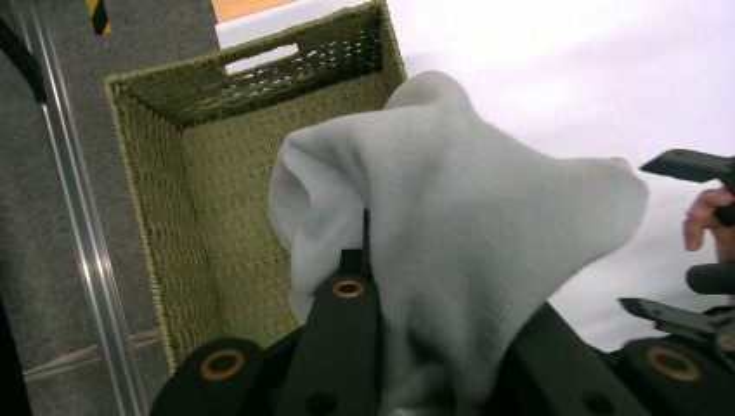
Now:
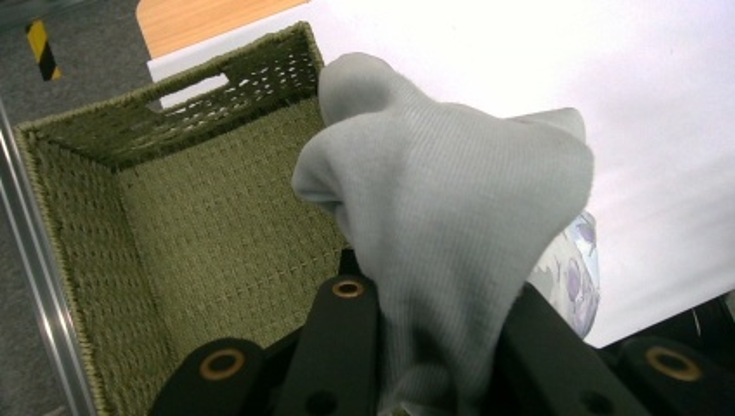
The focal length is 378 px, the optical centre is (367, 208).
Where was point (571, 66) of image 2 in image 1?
[634, 65]
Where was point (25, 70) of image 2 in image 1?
[78, 22]
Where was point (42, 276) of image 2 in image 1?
[83, 223]
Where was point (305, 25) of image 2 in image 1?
[383, 2]
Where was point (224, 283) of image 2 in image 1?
[273, 245]
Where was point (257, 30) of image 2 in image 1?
[328, 1]
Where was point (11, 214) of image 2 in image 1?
[58, 161]
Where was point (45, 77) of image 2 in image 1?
[97, 31]
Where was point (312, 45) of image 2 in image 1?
[387, 23]
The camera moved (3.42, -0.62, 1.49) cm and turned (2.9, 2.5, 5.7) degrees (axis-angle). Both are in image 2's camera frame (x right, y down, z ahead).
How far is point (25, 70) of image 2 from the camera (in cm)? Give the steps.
Same point in image 1: (78, 22)
Lens distortion: small
Without the rotation = (78, 22) rotated by (-2.9, -2.5, -5.7) degrees = (41, 70)
Shift in x = 41 - 25 = 16 px
Pixels from centre = 41 - 367 = -326 px
Depth = (focal length × move right - pixels from centre × move ahead) / shift = (378 × 3.42 - (-326) × 1.49) / 16 = (1292.76 - (-485.74)) / 16 = 1778.5 / 16 = 111.2 cm
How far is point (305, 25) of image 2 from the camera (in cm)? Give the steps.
Same point in image 1: (383, 2)
Lens distortion: small
Without the rotation = (383, 2) rotated by (-2.9, -2.5, -5.7) degrees = (347, 26)
Shift in x = 347 - 305 = 42 px
Pixels from centre = 347 - 367 = -20 px
Depth = (focal length × move right - pixels from centre × move ahead) / shift = (378 × 3.42 - (-20) × 1.49) / 42 = (1292.76 - (-29.8)) / 42 = 1322.56 / 42 = 31.5 cm
